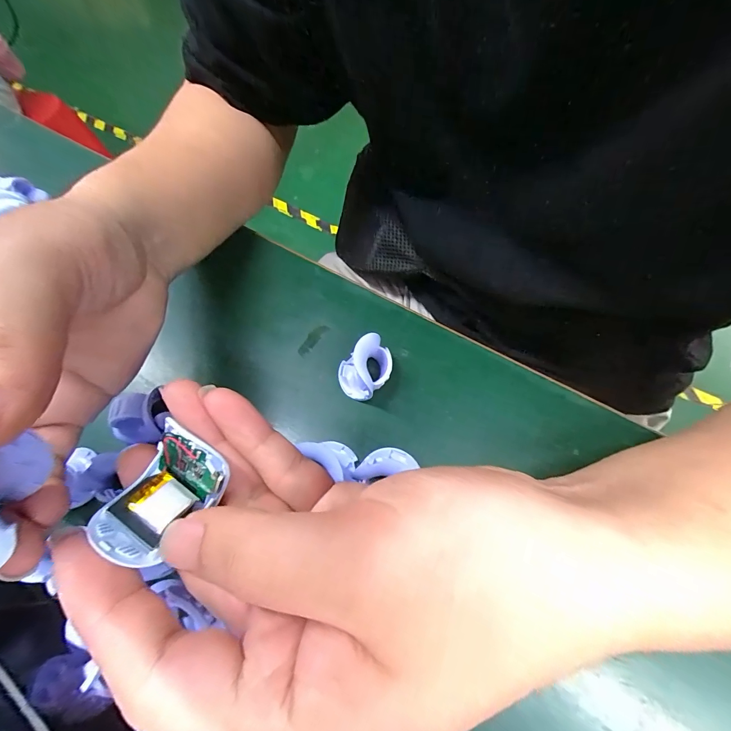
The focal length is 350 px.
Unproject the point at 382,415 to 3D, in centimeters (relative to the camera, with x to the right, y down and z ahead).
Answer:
(1.0, 3.1, 22.2)

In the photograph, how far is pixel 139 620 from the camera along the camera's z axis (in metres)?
0.10

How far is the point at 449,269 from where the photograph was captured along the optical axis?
320 millimetres

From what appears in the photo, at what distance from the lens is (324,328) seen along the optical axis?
25.0 centimetres

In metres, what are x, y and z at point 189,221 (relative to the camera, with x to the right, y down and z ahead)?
(-0.105, -0.085, 0.211)

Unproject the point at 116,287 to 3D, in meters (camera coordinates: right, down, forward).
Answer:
(-0.100, -0.031, 0.142)

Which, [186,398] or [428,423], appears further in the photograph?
[428,423]

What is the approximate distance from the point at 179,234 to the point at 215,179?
0.185 ft

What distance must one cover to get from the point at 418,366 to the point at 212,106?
9.82 inches

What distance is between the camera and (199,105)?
0.26 m

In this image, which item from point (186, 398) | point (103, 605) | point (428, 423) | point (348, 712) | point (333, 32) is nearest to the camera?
point (348, 712)

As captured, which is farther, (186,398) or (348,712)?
(186,398)

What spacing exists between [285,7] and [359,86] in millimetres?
66

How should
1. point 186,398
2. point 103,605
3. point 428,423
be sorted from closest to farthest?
point 103,605 < point 186,398 < point 428,423

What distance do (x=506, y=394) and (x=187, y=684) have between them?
197mm

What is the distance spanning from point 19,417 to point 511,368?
9.13 inches

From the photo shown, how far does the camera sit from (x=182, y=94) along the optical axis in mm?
285

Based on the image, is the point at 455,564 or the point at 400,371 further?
the point at 400,371

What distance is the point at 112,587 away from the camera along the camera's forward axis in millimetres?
101

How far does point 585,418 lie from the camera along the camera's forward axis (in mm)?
213

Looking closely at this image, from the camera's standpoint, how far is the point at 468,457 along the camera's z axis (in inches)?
8.03

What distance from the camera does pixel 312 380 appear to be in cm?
23.7

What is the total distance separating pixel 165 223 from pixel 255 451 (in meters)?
0.14
